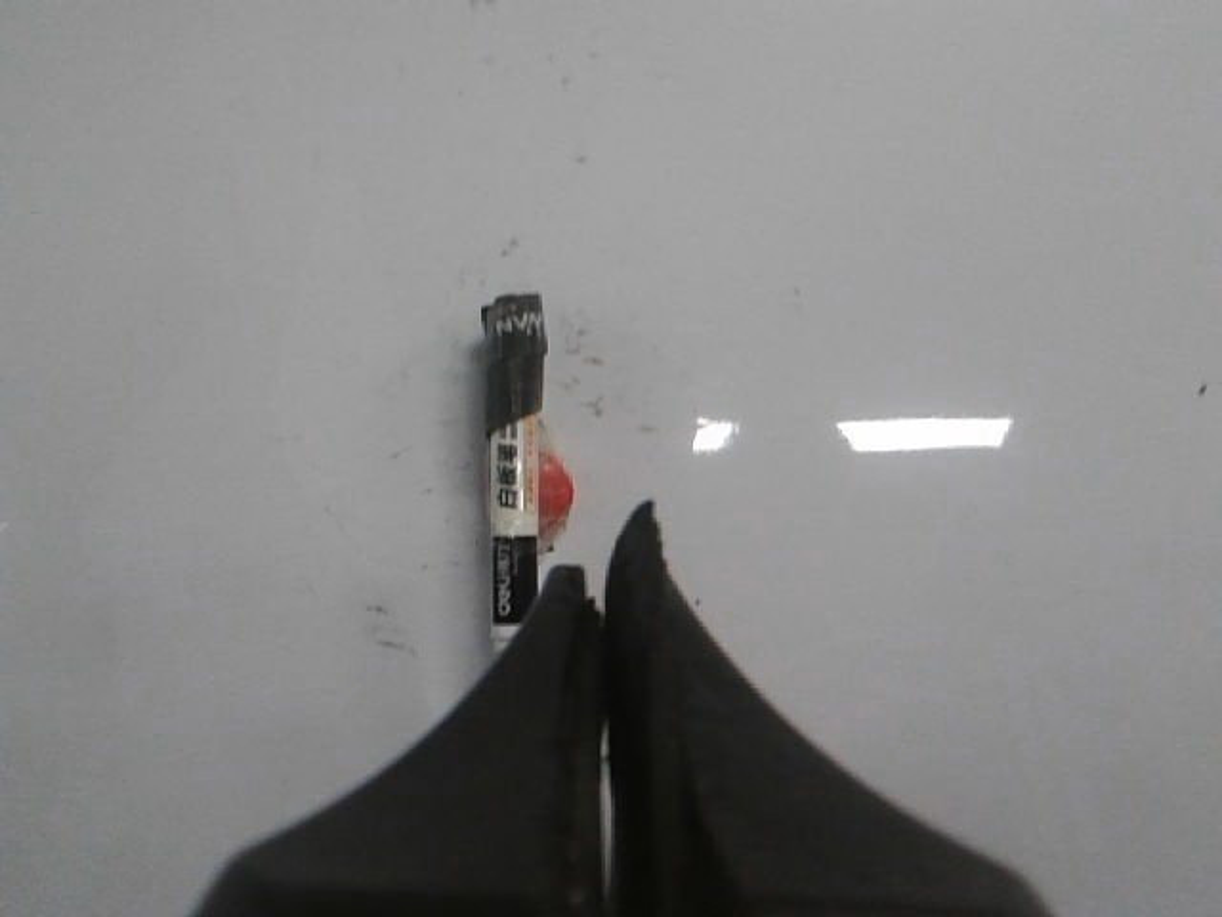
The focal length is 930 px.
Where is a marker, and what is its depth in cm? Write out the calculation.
Position in the image: (516, 342)
Endpoints: (490, 472), (540, 470)
Apparent size = √((540 − 490)² + (472 − 470)²) = 50 px
True size ≈ 1.6 cm
Depth = focal length × true size / apparent size = 930 × 1.6 / 50 = 29.8 cm
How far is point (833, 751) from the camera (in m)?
0.308
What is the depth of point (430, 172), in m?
0.352
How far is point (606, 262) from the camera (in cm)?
34.4
